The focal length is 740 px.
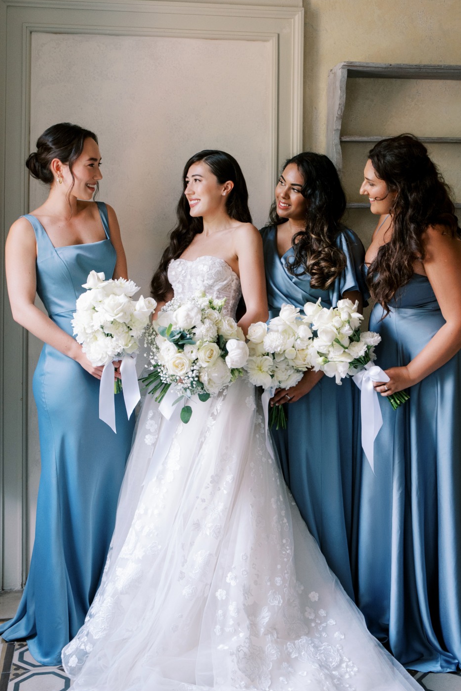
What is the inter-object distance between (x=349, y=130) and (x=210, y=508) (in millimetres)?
2030

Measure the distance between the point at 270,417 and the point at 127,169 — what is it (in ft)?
4.65

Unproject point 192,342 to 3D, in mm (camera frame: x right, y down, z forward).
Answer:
(-134, -12, 2603)

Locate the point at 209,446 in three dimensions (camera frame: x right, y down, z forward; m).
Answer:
(-0.08, 0.38, 2.78)

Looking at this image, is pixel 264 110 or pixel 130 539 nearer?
pixel 130 539

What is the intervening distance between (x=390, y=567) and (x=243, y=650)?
0.79 m

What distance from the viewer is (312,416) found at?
3055mm

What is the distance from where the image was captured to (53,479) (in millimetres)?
2991

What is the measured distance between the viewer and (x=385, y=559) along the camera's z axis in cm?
305

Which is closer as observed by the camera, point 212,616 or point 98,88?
point 212,616

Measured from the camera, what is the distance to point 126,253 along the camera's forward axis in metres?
3.60

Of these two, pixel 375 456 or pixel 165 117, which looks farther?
pixel 165 117

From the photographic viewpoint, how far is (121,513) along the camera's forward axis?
9.62 feet

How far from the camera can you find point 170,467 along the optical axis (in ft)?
9.16

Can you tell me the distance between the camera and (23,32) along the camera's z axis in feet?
11.1

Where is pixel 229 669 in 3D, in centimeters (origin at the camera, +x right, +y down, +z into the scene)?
(0, 109, 251)

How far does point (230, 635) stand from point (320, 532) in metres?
0.65

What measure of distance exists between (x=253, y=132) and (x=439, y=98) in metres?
1.00

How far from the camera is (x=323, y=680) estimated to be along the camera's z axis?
8.18 feet

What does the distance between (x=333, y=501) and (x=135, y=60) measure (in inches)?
87.4

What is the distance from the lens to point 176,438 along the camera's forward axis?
9.31 feet
